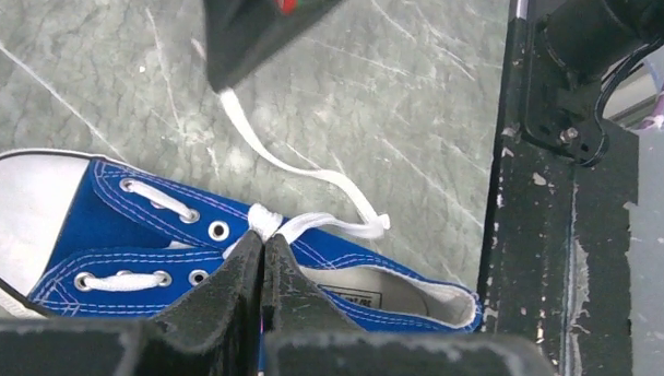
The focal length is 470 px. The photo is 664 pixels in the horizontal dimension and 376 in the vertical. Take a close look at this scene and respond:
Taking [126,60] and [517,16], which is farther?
[517,16]

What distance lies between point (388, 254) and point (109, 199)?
0.171 m

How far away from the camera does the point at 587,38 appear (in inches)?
14.56

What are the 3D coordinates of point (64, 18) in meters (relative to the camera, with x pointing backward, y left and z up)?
(-0.278, 0.166, 0.106)

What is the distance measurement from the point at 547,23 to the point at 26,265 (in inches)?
16.07

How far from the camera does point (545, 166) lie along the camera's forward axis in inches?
14.71

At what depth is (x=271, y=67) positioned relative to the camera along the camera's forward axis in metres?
0.318

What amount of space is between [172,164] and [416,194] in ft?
0.530

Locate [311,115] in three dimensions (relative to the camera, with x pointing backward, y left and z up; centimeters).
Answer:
(-31.7, 1.4, 4.9)

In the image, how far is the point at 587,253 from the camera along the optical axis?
355 millimetres

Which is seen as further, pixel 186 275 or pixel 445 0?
pixel 445 0

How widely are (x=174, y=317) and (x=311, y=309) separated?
25 millimetres

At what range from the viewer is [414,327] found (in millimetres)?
233

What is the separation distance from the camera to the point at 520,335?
319 mm

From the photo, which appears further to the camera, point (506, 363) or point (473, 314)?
point (473, 314)

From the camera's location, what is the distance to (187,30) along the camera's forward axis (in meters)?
0.305

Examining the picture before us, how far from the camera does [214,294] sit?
3.65 inches

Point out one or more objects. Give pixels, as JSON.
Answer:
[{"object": "lace crossing", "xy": [264, 219]}]
